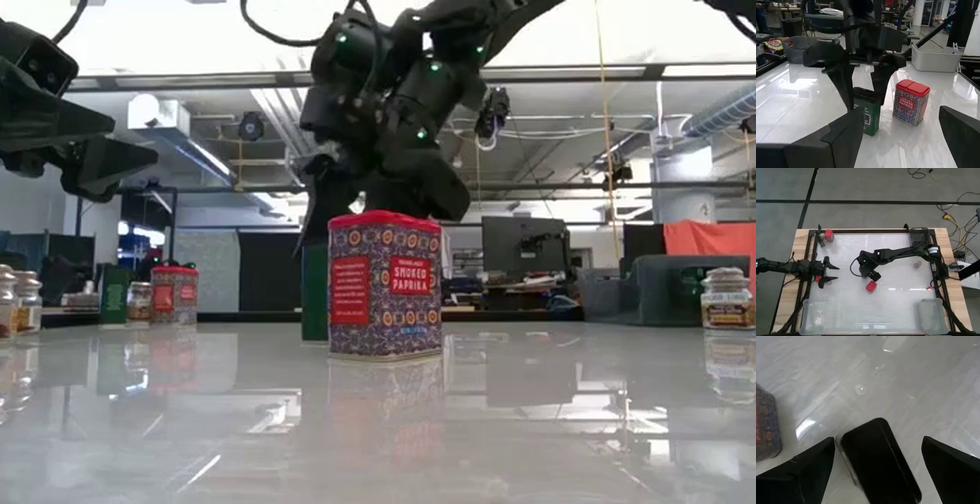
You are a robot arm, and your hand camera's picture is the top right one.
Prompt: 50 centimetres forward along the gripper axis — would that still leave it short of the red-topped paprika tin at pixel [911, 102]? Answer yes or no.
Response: No.

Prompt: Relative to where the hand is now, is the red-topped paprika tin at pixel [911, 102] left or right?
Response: right

